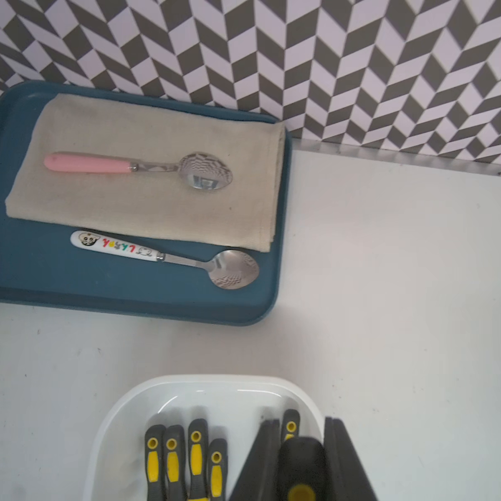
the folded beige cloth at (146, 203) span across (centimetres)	14.1
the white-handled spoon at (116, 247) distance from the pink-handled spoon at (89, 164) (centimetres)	9.1
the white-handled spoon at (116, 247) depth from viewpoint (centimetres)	27.8
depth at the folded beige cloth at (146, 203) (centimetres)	29.4
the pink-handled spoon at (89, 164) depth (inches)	11.5
